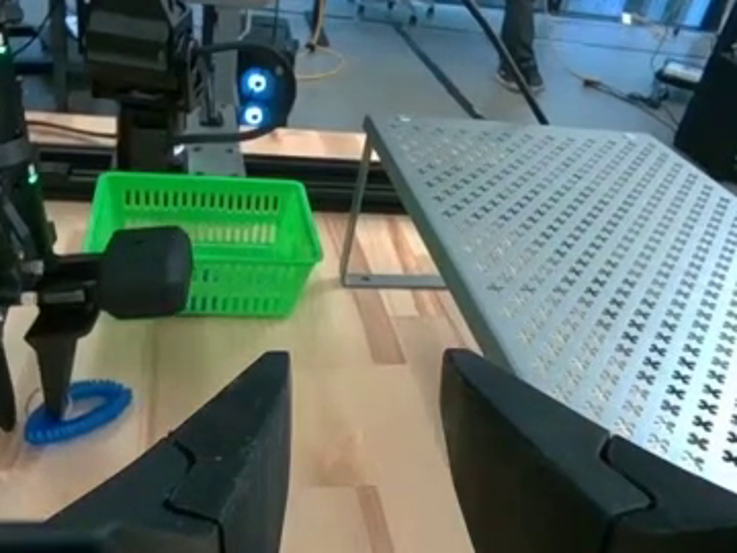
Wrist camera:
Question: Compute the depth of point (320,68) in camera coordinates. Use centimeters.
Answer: 357.4 cm

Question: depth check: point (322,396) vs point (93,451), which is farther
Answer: Point (322,396)

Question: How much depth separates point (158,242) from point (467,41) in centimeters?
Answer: 423.9 cm

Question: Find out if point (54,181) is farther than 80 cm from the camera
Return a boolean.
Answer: False

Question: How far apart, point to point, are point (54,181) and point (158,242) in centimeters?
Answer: 29.6 cm

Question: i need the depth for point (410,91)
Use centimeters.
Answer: 348.2 cm

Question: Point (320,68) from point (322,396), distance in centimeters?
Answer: 338.5 cm

